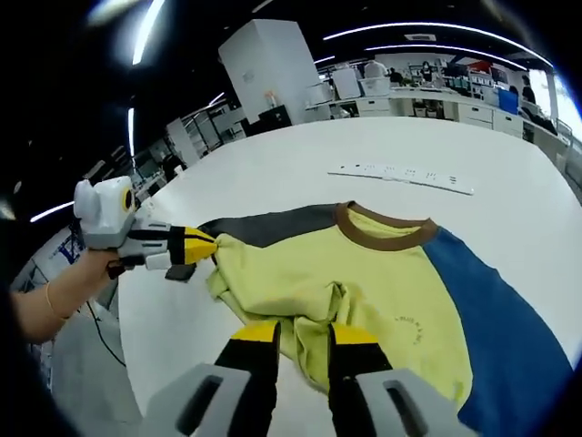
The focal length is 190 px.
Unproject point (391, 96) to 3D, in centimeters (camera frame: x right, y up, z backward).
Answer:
(96.8, 146.8, -147.6)

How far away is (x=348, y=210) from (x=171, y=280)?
34.4 centimetres

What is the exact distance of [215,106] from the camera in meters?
4.40

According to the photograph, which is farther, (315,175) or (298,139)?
(298,139)

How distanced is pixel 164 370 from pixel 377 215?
1.219 feet

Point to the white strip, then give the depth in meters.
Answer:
(405, 173), 0.308 meters

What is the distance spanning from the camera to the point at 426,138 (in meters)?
0.40

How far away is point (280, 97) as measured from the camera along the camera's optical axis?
2.13m

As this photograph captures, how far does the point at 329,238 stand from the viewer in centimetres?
24.7

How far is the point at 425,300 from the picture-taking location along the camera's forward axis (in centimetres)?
14.3

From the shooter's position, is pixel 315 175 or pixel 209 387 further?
pixel 315 175

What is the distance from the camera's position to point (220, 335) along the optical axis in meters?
0.19

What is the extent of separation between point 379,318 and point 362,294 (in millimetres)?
30

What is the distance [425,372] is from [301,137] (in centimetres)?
82.4

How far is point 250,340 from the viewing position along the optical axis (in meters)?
0.09

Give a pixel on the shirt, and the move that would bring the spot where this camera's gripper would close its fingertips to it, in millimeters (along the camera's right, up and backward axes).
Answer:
[364,282], offset (54, 6, -55)

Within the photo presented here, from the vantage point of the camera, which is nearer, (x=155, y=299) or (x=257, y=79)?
(x=155, y=299)

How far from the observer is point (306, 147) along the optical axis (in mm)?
586

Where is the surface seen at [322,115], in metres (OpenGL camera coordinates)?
(0.337, 1.814, -2.509)
